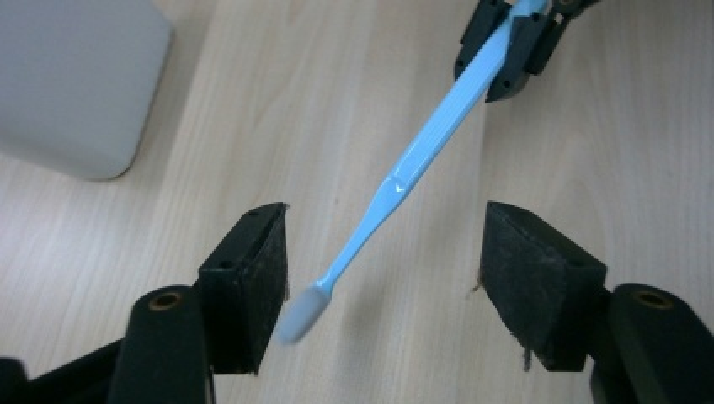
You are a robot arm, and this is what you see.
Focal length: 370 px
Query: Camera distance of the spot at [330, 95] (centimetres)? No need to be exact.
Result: In this image, the depth of the spot at [330, 95] is roughly 24 centimetres.
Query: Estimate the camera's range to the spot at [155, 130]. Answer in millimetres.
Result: From the viewpoint of this photo, the spot at [155, 130] is 274 millimetres away.
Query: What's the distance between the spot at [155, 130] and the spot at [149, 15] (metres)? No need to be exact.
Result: The spot at [149, 15] lies at a distance from the spot at [155, 130] of about 0.09 metres.
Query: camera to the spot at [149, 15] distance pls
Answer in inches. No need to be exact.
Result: From the lens, the spot at [149, 15] is about 11 inches away.
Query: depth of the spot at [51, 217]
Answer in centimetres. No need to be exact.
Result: From the lens, the spot at [51, 217] is about 28 centimetres away.
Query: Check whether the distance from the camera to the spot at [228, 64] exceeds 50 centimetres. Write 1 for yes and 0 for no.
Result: 0
